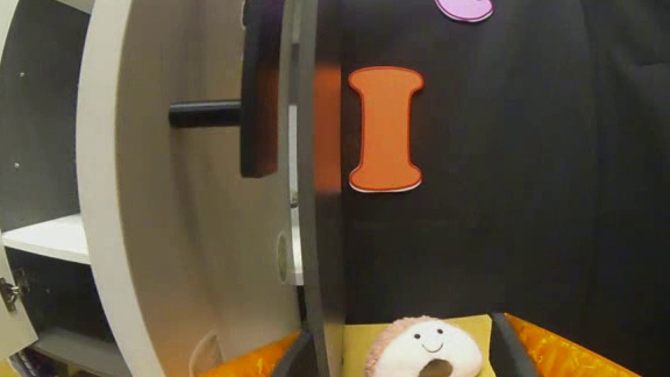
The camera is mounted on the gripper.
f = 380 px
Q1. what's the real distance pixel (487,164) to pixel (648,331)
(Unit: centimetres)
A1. 70.6 cm

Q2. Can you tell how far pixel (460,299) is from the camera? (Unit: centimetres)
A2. 86.4 cm

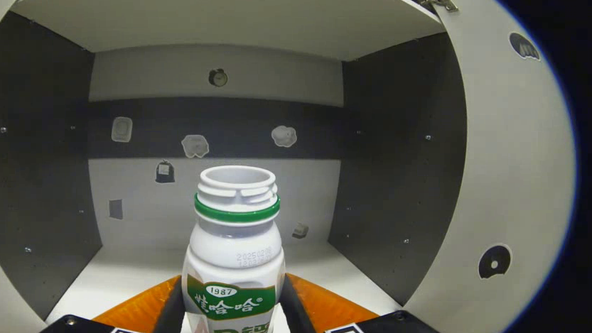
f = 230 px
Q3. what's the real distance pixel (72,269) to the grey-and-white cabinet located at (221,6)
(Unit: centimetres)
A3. 49.2 cm

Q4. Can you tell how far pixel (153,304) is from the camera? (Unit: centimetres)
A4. 7.7 cm

